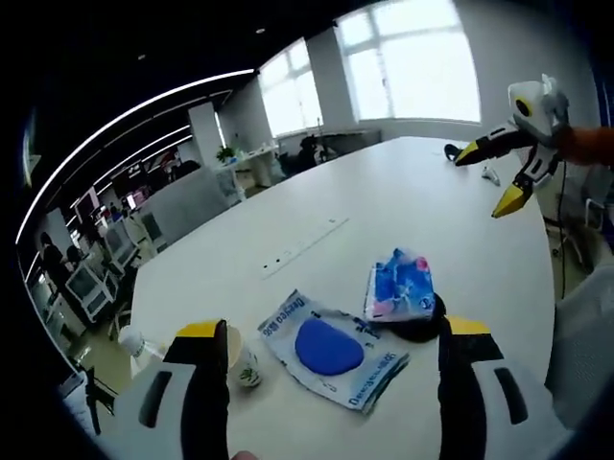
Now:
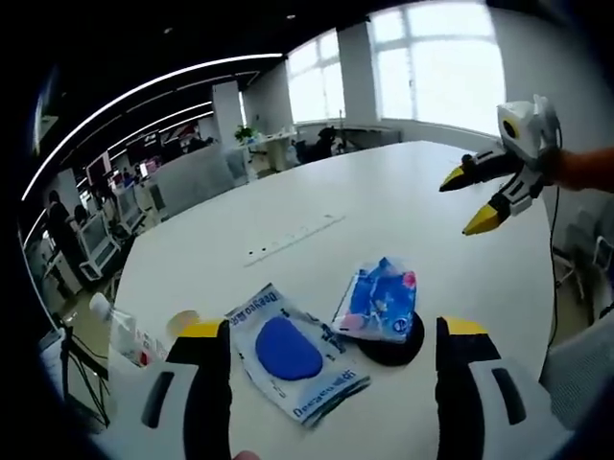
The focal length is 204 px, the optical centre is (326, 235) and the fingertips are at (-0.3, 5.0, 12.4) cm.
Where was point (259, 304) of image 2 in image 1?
[289, 311]
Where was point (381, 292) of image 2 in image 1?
[401, 278]
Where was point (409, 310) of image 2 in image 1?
[429, 290]
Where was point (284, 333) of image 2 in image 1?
[320, 333]
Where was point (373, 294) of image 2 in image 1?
[396, 280]
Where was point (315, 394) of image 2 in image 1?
[365, 380]
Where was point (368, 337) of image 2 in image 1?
[400, 319]
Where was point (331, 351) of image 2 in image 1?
[369, 339]
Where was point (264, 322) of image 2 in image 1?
[298, 327]
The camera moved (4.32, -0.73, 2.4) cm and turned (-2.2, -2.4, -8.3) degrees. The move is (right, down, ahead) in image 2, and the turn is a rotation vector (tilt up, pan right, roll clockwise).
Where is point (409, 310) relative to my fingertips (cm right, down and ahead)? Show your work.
Same point in image 1: (429, 290)
Lens distortion: too large to triangulate
Estimated depth ≈ 24.5 cm
Right of the camera ≈ 11.1 cm
Down from the camera ≈ 10.1 cm
From the fingertips = (right, down, depth) - fingertips = (11.1, 10.1, 24.5) - (-0.3, 5.0, 12.4) = (11.4, 5.1, 12.1) cm
Is that point where the fingertips would close? no
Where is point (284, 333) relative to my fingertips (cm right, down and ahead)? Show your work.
Same point in image 1: (320, 333)
Lens distortion: too large to triangulate
Estimated depth ≈ 26.5 cm
Right of the camera ≈ -6.1 cm
Down from the camera ≈ 14.2 cm
From the fingertips = (right, down, depth) - fingertips = (-6.1, 14.2, 26.5) - (-0.3, 5.0, 12.4) = (-5.8, 9.2, 14.1) cm
Is that point where the fingertips would close? no
